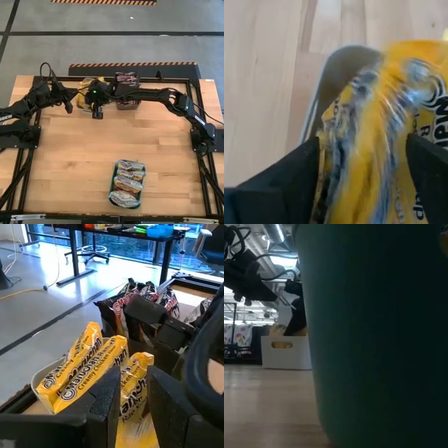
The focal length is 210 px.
[INFO] side offset from the jaws to the yellow packet at pixel 371,145: right: 0.2 inches
[INFO] vertical error from the gripper axis to the yellow packet at pixel 371,145, wrist view: up: 0.2 inches
